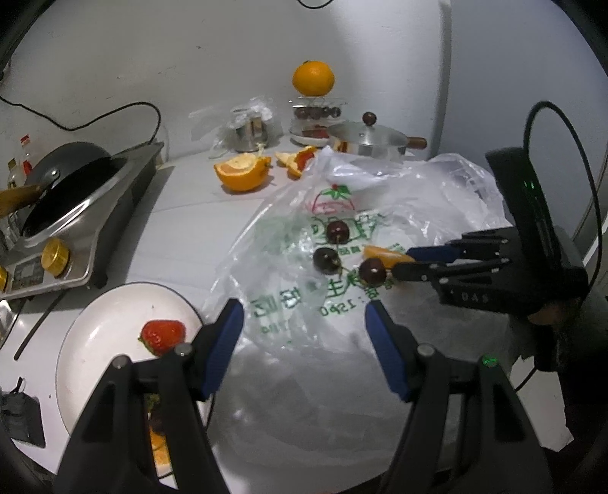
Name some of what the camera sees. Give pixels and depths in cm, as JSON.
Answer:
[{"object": "lidded steel pot", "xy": [365, 143], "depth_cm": 36.8}, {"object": "strawberry", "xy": [162, 335], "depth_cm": 14.9}, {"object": "whole orange", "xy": [312, 78], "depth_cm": 40.7}]

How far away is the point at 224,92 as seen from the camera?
48.3 centimetres

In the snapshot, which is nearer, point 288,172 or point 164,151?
point 288,172

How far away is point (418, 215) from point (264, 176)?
238 mm

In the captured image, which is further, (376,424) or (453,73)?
(453,73)

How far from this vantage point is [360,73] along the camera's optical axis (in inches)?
21.72

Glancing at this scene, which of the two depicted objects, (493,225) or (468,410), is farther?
(493,225)

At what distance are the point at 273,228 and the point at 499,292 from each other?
19.8 cm

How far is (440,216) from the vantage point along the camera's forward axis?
0.830 feet

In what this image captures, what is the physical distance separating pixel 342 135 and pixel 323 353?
36.7 centimetres

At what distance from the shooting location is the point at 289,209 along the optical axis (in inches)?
9.14

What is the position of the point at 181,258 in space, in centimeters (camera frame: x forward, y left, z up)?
(26.0, 15.0, -1.6)

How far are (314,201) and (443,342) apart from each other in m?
0.200

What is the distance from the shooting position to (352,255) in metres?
0.258

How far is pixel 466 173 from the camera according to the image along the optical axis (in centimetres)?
22.2

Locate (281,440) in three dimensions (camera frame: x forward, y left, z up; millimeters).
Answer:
(119, 15, -135)

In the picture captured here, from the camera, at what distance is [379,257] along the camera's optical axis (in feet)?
0.751

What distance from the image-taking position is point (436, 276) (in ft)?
0.520
